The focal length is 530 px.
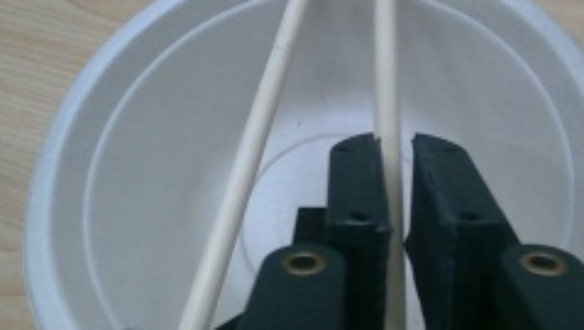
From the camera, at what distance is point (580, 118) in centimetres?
11.2

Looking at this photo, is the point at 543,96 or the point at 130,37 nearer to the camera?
the point at 543,96

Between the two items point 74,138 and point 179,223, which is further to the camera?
point 179,223

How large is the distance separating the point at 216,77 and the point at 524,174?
90mm

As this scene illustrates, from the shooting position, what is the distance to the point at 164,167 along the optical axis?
152 mm

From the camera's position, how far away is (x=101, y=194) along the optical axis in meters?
0.135

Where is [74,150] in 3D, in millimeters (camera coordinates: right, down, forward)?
(-52, -4, 133)

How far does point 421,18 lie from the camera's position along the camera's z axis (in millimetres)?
146

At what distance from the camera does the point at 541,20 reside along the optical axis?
0.124 metres

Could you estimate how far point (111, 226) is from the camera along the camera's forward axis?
5.30 inches

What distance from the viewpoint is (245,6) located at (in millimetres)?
152

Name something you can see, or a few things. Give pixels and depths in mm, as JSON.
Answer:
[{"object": "white bowl", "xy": [135, 155], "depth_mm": 145}]

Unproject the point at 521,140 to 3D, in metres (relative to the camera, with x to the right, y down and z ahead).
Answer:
(0.059, -0.006, 0.131)

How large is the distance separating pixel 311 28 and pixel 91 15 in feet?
0.365

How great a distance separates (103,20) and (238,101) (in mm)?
93

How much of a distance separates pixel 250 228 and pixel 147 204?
0.102ft

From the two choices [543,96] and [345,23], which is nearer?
[543,96]

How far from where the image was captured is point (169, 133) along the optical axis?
5.98 inches
